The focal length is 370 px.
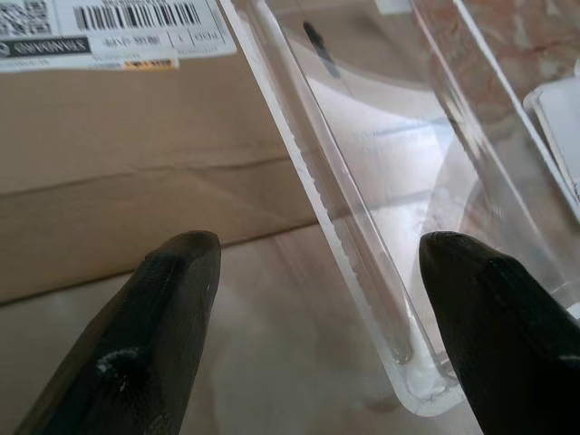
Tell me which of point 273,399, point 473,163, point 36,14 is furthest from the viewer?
point 473,163

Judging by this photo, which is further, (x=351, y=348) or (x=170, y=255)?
(x=351, y=348)

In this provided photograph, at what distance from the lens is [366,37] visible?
20.3 cm

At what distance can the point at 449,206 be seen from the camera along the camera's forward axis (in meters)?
0.175

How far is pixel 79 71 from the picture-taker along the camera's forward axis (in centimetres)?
14.9

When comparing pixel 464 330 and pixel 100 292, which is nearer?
pixel 464 330

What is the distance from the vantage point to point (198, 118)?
0.153 metres

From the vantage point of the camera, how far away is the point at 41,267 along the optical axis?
0.116 m

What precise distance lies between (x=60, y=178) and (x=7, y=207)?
0.018 meters

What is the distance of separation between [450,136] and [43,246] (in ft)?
0.605

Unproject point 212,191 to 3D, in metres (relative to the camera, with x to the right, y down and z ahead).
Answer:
(-0.031, -0.009, 0.140)

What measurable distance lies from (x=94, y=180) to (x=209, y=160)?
4.1cm

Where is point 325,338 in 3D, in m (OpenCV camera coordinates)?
(0.012, 0.045, 0.134)

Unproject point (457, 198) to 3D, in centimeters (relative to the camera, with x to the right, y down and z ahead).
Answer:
(8.0, -0.9, 17.8)

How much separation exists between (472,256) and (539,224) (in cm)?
14.0

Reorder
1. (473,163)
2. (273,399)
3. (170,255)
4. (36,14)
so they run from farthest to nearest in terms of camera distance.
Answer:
(473,163)
(36,14)
(273,399)
(170,255)

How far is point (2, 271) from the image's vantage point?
11.2 centimetres

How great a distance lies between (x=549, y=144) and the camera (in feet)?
0.639

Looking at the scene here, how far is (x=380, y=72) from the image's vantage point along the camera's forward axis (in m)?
0.194

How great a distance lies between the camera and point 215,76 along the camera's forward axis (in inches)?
6.50

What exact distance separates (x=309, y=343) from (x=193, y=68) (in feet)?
0.416

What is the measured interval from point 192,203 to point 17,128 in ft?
0.220

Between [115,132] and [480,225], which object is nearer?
[115,132]
